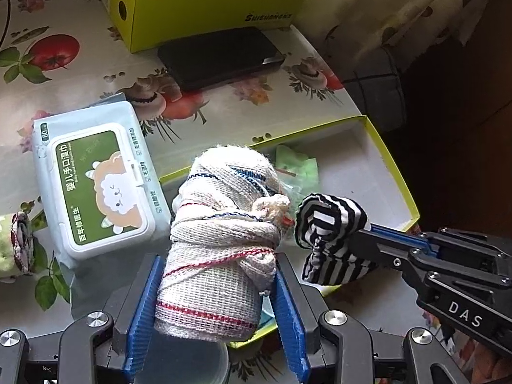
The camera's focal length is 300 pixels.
Prompt: Planning a pinch grasp: is the rolled white cloth narrower than the 7 centimeters finger gap? (yes/no)
Response: yes

Prompt: Find the depth of the rolled white cloth.
Response: 10.3 centimeters

